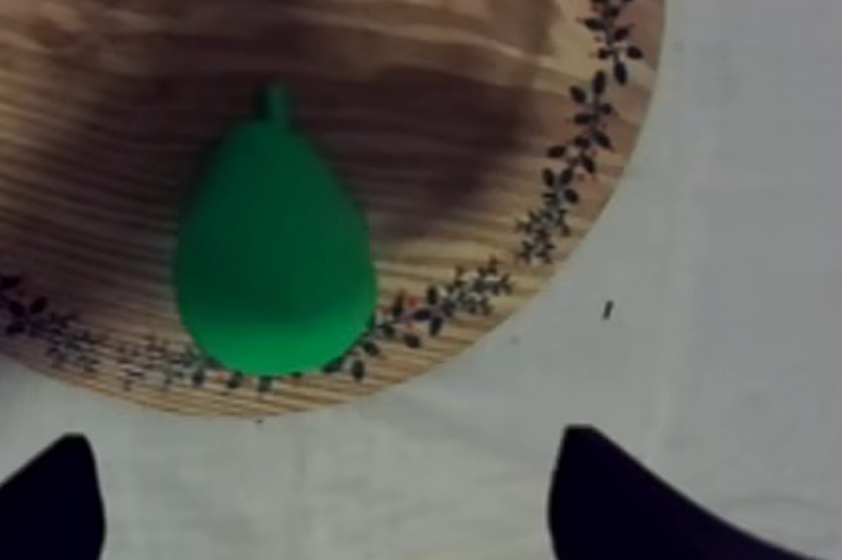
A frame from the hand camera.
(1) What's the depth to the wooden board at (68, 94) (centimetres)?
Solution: about 24 cm
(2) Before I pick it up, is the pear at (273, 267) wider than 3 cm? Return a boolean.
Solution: true
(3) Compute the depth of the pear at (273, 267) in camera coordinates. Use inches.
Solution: about 8 in
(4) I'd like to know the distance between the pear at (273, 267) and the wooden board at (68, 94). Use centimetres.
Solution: about 9 cm
